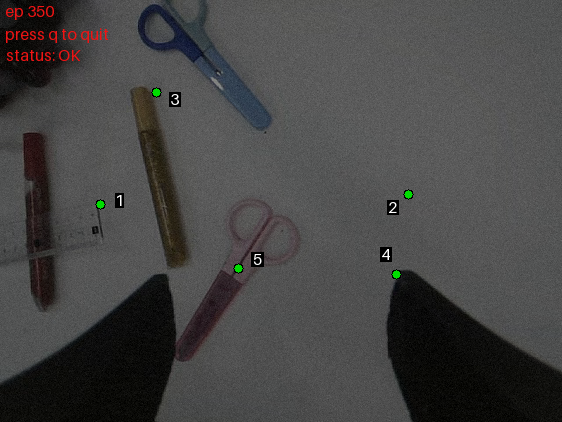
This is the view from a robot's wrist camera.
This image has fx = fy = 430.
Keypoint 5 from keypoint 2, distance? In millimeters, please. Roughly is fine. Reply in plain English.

That's roughly 126 mm.

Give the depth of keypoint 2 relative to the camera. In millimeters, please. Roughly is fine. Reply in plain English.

Keypoint 2 sits about 288 mm away.

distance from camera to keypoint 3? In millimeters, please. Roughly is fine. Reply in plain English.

Roughly 317 mm from the viewpoint.

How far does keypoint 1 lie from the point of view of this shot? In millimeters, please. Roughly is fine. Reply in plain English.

Estimated at 319 mm.

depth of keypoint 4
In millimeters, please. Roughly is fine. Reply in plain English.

287 mm from the camera.

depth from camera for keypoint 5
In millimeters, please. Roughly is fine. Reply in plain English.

It's roughly 297 mm from the lens.

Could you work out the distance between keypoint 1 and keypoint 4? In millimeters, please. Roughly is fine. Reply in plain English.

approx 217 mm

